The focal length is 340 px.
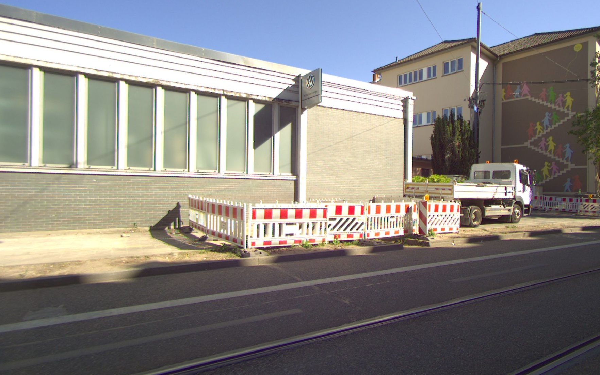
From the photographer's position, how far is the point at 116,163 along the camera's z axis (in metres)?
10.4

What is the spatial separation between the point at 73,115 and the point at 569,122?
3098cm

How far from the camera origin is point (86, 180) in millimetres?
10041

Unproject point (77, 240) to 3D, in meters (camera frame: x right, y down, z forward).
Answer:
(-5.41, 1.24, 8.36)

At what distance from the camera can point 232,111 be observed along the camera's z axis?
12.2 m

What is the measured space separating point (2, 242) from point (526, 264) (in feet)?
37.8

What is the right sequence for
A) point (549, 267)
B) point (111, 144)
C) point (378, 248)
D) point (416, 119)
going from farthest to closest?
1. point (416, 119)
2. point (111, 144)
3. point (378, 248)
4. point (549, 267)

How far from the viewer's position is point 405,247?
27.4 feet

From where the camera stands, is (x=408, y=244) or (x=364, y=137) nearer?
(x=408, y=244)

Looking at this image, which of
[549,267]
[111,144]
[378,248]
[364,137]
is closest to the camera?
[549,267]

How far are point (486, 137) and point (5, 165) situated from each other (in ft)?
114

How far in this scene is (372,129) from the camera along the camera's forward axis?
1512 centimetres

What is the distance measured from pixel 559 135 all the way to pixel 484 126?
19.3 feet

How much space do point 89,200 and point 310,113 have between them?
8.14m

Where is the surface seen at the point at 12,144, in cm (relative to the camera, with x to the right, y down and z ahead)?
(-773, -111, 932)

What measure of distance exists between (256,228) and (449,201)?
6.91 metres

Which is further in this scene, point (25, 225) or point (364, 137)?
point (364, 137)

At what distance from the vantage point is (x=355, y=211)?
9.20m

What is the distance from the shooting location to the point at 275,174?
12.8 meters

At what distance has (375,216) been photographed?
462 inches

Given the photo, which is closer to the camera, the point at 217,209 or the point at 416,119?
the point at 217,209

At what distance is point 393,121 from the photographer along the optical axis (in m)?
15.7

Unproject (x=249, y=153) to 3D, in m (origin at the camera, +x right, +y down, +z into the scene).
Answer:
(-1.85, -1.21, 12.39)
